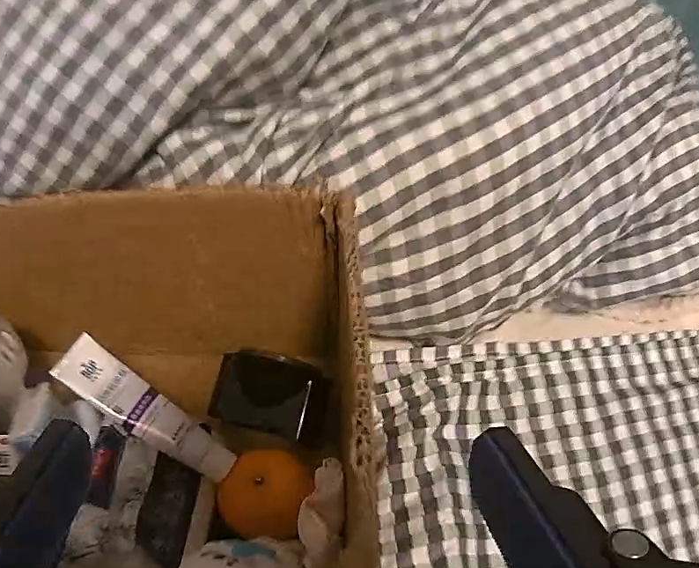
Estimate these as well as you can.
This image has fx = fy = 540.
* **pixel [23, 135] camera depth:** 25.5cm.
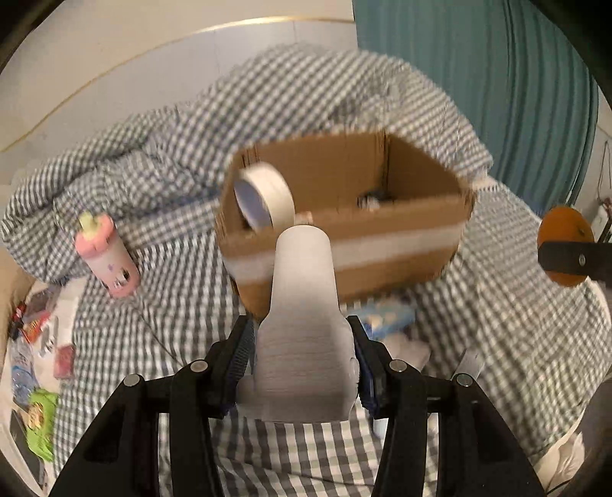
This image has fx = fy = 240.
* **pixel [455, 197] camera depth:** 19.3cm.
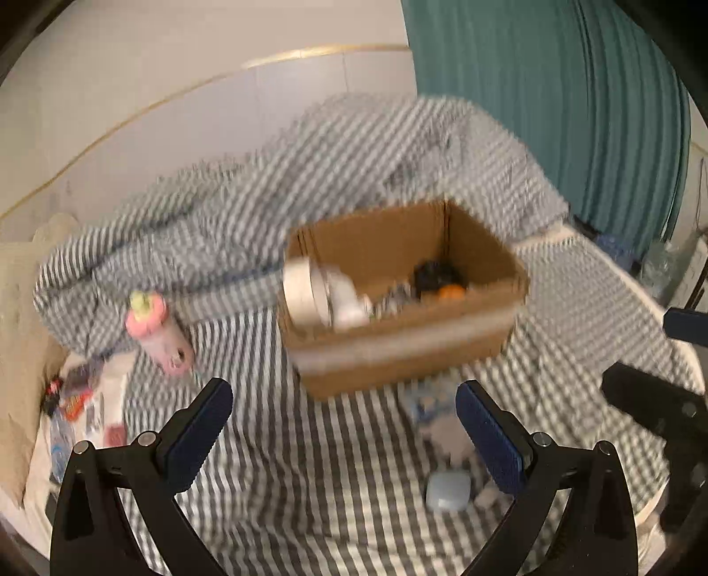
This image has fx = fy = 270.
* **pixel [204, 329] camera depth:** 47.9cm.
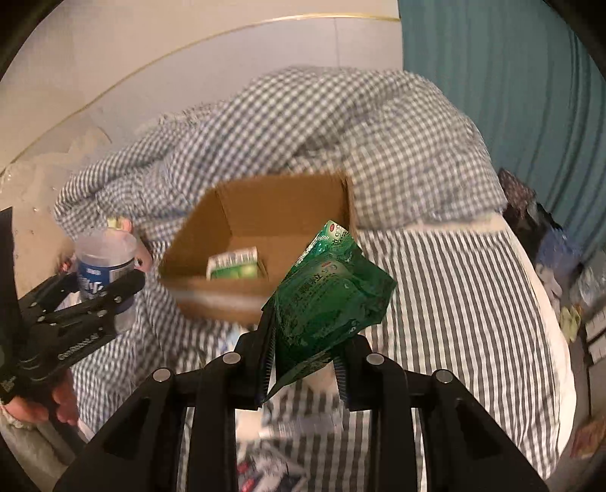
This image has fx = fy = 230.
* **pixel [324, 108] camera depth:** 35.8cm.
